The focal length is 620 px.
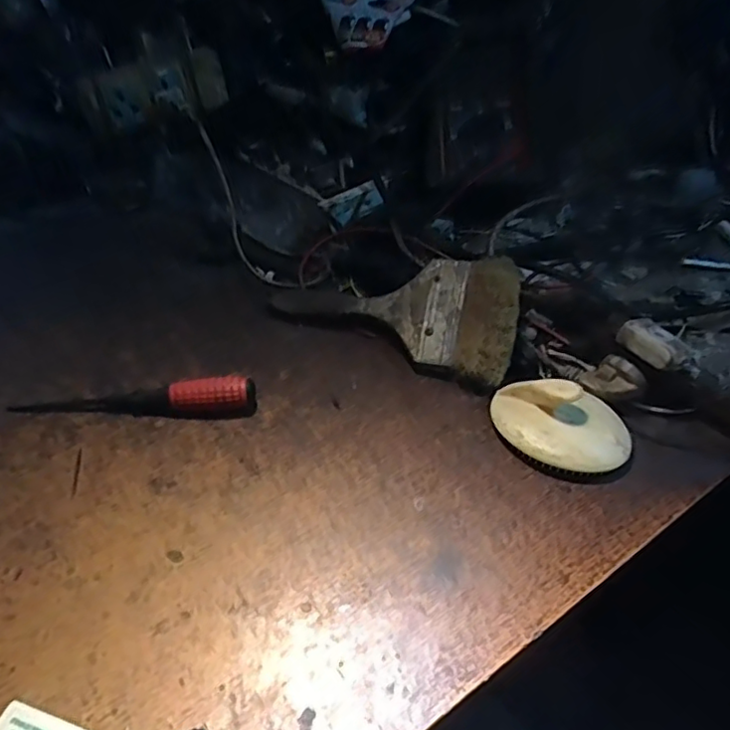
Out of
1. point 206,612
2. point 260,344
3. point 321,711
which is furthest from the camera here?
point 260,344

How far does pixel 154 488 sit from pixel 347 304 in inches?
8.27

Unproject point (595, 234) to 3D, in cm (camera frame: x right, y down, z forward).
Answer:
(21.8, -12.4, 59.1)

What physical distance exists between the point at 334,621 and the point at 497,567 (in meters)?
0.10

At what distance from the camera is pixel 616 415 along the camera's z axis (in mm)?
438

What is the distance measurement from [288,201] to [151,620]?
0.43 meters

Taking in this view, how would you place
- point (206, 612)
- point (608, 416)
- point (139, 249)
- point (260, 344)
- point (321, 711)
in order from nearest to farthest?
1. point (321, 711)
2. point (206, 612)
3. point (608, 416)
4. point (260, 344)
5. point (139, 249)

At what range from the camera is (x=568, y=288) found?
49.8cm

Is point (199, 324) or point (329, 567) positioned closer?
point (329, 567)

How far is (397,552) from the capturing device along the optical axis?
362 mm

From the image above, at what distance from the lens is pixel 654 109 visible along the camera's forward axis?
28.08 inches

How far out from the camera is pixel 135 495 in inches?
15.35

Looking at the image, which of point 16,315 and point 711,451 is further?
point 16,315

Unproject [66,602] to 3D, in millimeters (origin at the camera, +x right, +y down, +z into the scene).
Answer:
(-160, 127, 335)

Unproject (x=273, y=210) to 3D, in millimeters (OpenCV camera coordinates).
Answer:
(-94, -158, 639)

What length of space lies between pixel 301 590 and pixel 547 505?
16.1 centimetres

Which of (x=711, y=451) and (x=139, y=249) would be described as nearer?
(x=711, y=451)

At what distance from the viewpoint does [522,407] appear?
43.4cm

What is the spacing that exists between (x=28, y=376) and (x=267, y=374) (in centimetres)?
17.7

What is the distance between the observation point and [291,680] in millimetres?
308

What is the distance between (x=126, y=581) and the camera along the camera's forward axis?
0.34 m

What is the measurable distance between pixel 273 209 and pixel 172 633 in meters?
0.43

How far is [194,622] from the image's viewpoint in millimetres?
329
